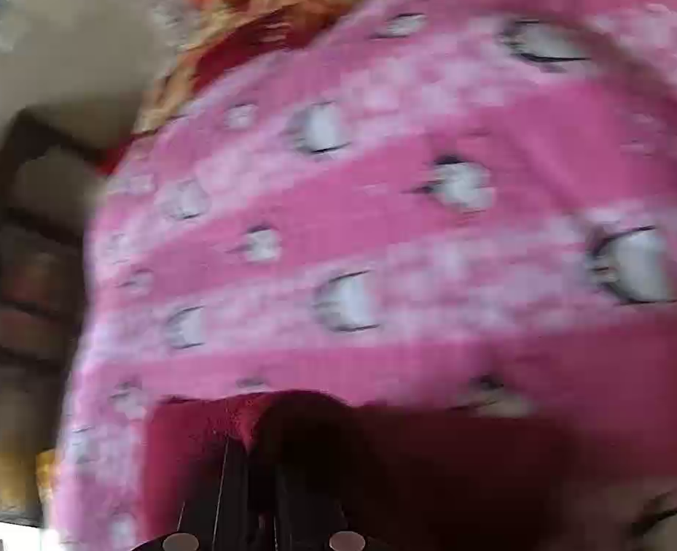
The distance between the lens and pixel column 620, row 498 is 6.1 inches.
The distance between the lens and pixel column 600, row 409 is 7.1 inches.
A string stretched from pixel column 9, row 86 to pixel column 73, row 360 would measure 56.7 inches.
The distance of pixel column 620, row 498 from pixel column 600, row 409 is about 1.7 inches.
Between pixel column 280, row 344 and pixel column 9, row 86, the more distant from the lens is pixel column 9, row 86.
